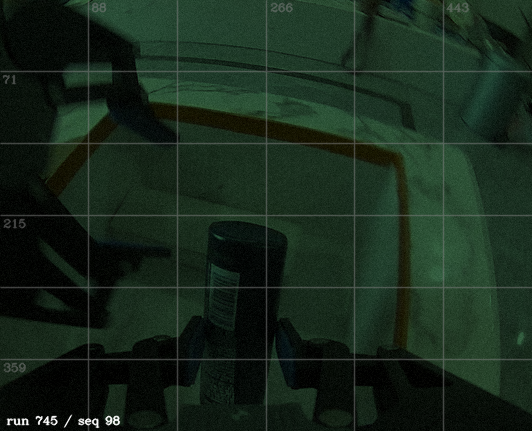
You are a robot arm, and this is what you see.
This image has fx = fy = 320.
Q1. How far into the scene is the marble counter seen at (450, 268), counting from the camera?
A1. 30.7 cm

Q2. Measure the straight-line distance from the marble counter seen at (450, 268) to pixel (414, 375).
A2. 28.8 cm

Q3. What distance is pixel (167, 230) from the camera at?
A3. 27.2 cm

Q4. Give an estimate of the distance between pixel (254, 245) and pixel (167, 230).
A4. 18.7 cm

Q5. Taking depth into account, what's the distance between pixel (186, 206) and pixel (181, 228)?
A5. 2.4 cm

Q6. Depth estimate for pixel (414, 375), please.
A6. 7.1 cm

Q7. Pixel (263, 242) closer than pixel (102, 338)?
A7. yes

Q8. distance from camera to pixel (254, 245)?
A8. 10.5 cm

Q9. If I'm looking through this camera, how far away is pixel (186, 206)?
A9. 28.7 cm

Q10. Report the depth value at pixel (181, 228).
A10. 27.4 cm

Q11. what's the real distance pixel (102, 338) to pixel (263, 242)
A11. 19.5 cm

